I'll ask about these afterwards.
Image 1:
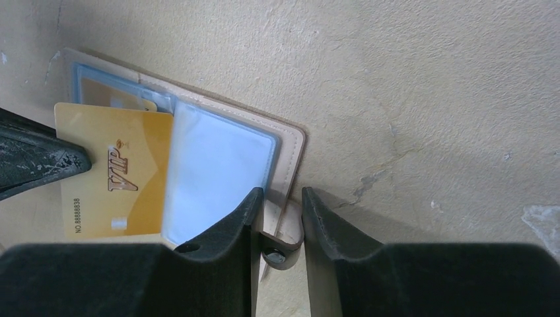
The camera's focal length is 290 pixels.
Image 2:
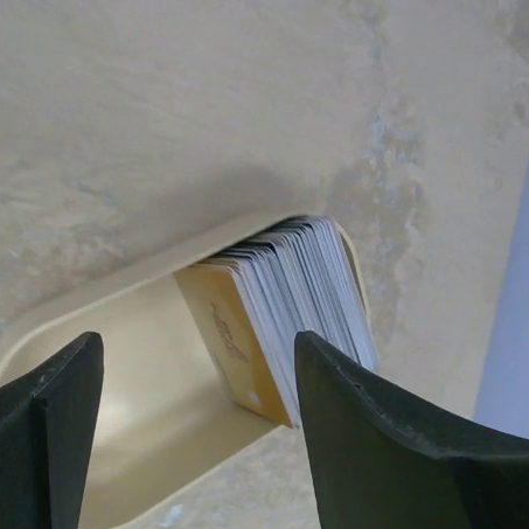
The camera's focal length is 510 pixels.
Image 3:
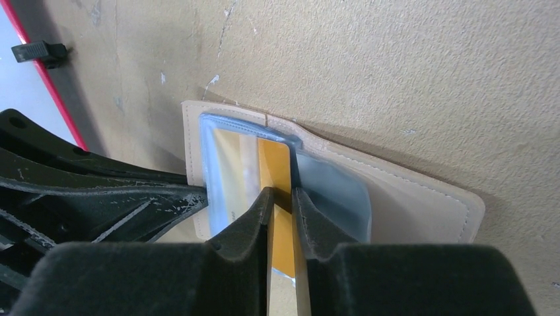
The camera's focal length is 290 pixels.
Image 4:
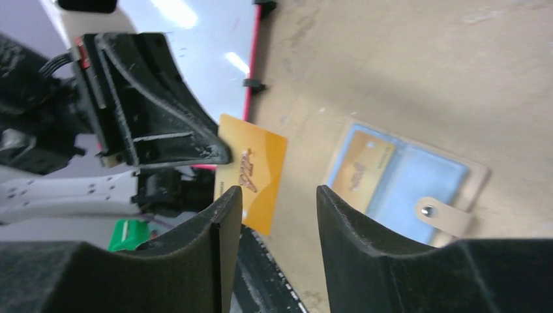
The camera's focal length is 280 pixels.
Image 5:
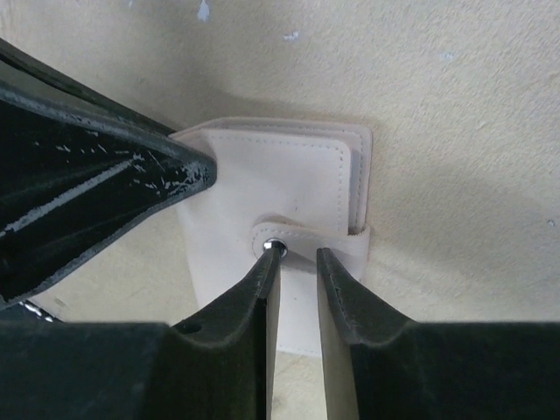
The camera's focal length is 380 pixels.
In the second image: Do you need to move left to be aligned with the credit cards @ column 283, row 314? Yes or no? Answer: No.
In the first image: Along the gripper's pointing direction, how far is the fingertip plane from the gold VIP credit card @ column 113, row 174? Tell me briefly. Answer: Around 1.4 centimeters to go.
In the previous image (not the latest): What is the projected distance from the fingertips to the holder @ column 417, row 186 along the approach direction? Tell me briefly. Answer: 7.0 centimeters more.
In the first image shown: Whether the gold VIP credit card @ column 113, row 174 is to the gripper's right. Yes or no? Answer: No.
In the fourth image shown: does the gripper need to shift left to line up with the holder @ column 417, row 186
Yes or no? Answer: No.
